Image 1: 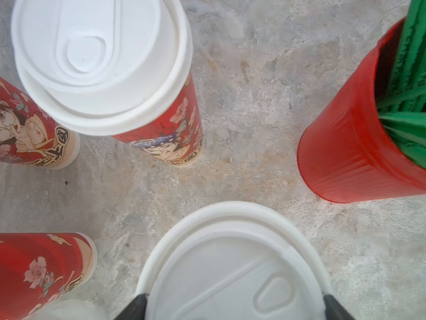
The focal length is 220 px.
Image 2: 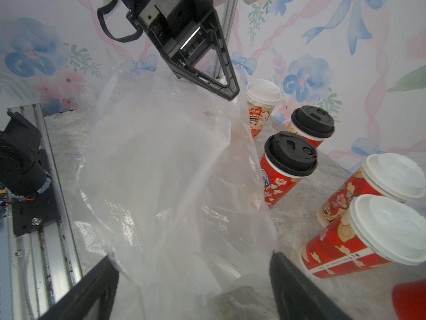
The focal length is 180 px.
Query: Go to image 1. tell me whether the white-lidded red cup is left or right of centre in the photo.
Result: Left.
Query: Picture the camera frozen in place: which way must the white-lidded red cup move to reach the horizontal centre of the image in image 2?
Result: Left.
